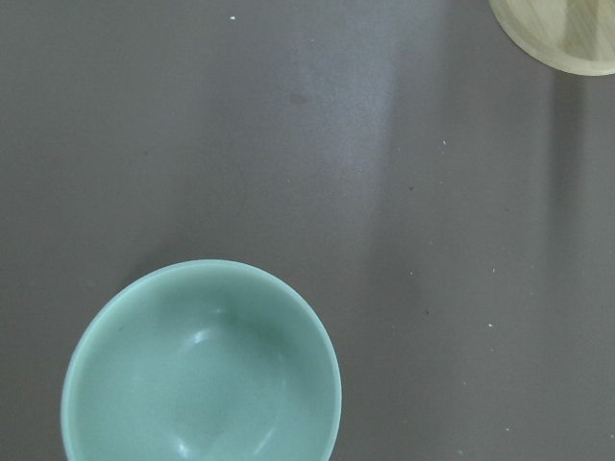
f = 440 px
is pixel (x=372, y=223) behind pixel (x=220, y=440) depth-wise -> yes
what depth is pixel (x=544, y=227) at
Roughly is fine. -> ~31 cm
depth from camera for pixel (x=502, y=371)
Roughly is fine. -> ~29 cm
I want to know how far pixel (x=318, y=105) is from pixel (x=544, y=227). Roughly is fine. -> ~18 cm
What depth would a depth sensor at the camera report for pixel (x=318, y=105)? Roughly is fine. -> ~32 cm
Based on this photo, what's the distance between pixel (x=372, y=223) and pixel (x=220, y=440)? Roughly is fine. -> ~16 cm
